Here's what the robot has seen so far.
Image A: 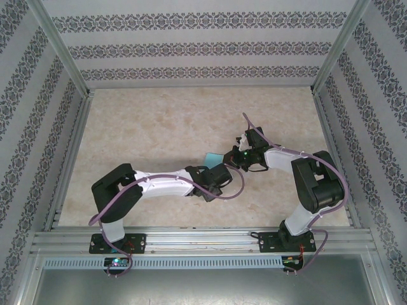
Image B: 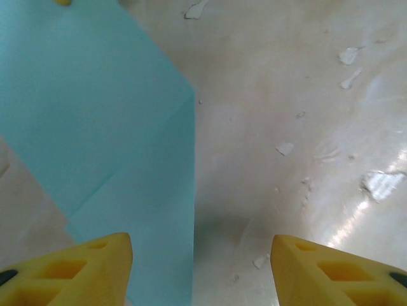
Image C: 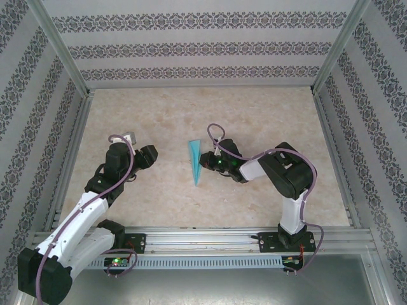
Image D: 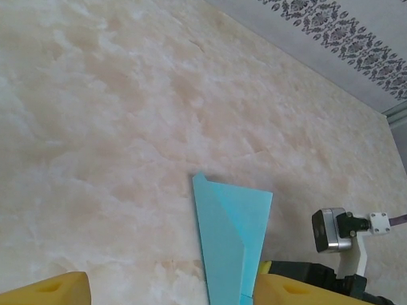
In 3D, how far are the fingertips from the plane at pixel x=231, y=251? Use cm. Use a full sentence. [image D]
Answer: The distance separating the plane at pixel x=231, y=251 from the fingertips is 20.5 centimetres.
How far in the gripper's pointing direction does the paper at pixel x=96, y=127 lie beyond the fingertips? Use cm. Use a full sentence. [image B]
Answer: In the gripper's forward direction, the gap from the tips to the paper at pixel x=96, y=127 measures 5.4 centimetres.
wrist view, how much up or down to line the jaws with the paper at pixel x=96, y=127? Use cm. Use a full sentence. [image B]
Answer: Looking through the wrist camera, the vertical separation between the gripper's forward line and the paper at pixel x=96, y=127 is 2.7 centimetres up.
